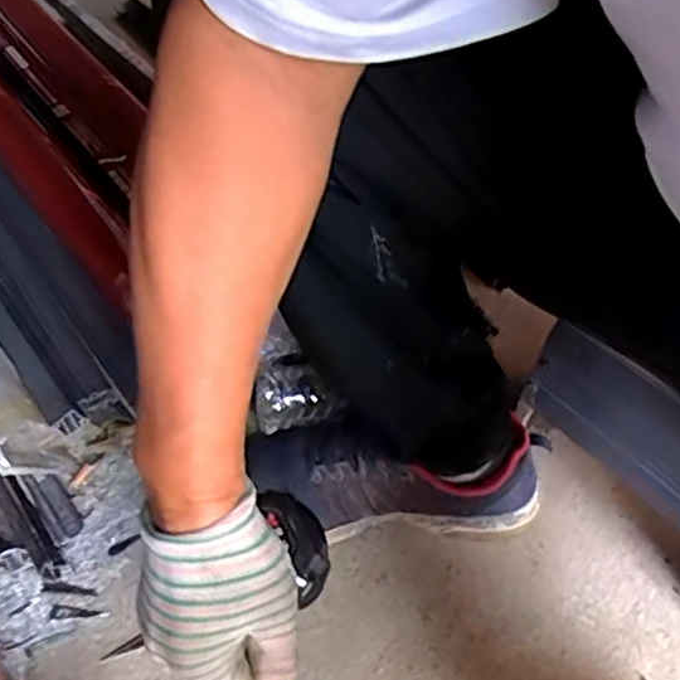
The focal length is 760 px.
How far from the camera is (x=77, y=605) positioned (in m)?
0.58

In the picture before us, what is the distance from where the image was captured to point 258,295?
362mm

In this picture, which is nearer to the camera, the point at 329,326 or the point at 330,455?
the point at 329,326

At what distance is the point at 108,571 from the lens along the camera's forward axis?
1.977 ft

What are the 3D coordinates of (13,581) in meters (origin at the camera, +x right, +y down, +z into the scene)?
(-0.264, 0.195, 0.588)

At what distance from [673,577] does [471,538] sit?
6.54 inches

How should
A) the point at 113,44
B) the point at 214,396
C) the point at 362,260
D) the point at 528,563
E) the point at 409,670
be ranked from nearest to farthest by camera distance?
the point at 214,396 < the point at 362,260 < the point at 409,670 < the point at 528,563 < the point at 113,44

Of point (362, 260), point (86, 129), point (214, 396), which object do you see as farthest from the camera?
point (86, 129)

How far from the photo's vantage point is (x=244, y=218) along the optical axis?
0.34 metres

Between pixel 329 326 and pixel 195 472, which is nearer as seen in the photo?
pixel 195 472

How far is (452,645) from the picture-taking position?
59.1cm

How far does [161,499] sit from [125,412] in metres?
0.34

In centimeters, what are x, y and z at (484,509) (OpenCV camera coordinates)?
(11.5, 13.7, 61.9)

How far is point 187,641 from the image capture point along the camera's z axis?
1.221ft

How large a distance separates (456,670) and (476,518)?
0.392ft

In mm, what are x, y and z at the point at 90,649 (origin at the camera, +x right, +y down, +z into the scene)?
(-191, 236, 559)

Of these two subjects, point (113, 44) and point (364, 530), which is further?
point (113, 44)

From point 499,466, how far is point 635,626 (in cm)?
17.1

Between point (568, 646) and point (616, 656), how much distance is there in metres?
0.04

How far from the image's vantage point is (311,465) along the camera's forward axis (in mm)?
618

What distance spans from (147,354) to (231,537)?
102 mm

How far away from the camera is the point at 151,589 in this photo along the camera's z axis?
39.6 centimetres

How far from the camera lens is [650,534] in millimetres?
685
